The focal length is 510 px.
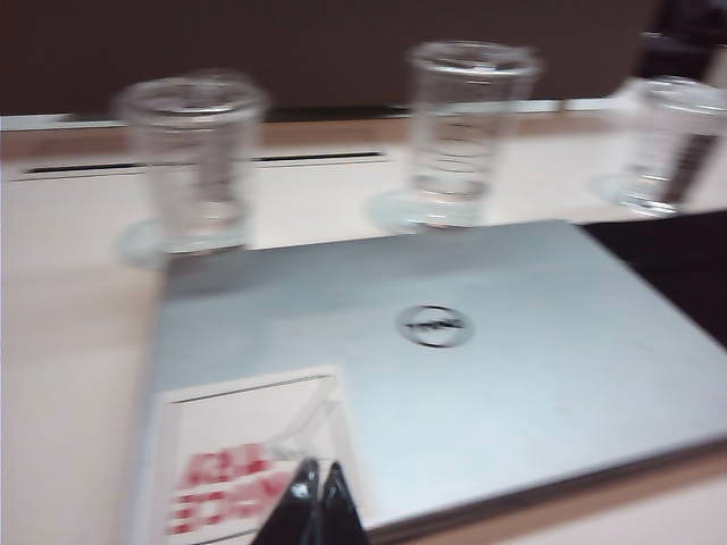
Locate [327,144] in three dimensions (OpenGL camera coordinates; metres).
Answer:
(-0.057, 0.163, -0.649)

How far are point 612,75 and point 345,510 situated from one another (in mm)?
876

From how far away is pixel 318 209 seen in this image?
49.6 centimetres

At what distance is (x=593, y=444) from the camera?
250 millimetres

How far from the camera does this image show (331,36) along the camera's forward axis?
0.662m

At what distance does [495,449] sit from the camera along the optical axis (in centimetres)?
24.5

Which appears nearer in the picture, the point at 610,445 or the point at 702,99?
the point at 610,445

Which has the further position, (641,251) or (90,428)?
(641,251)

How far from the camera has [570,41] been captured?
74.5cm

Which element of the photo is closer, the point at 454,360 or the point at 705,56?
the point at 454,360

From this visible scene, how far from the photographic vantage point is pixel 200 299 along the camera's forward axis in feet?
1.100

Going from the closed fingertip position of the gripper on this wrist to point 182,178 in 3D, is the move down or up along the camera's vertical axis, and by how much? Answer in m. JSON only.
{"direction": "up", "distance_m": 0.102}

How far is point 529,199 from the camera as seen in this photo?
1.762 feet

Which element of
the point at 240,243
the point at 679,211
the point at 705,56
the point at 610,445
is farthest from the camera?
the point at 705,56

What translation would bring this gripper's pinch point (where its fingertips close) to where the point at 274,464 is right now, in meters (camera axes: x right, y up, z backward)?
(-0.035, -0.048, -0.137)

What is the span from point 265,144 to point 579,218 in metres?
0.377

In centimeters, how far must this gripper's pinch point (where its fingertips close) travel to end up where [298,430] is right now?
16.0

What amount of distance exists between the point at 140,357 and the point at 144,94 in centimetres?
17.1

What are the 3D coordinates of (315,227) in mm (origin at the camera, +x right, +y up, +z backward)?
(-52, 42, -465)

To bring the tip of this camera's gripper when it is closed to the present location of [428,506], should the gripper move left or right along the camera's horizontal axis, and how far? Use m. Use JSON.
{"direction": "right", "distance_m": 0.033}

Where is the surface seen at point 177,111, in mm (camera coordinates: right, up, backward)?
(-122, 101, -323)

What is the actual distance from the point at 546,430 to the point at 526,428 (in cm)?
1.0

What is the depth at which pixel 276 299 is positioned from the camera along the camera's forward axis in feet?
1.105

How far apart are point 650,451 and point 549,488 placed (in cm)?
5.6

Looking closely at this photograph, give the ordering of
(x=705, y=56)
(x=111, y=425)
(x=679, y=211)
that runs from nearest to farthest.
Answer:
(x=111, y=425)
(x=679, y=211)
(x=705, y=56)

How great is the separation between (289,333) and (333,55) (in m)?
0.489

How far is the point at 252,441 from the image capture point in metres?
0.243
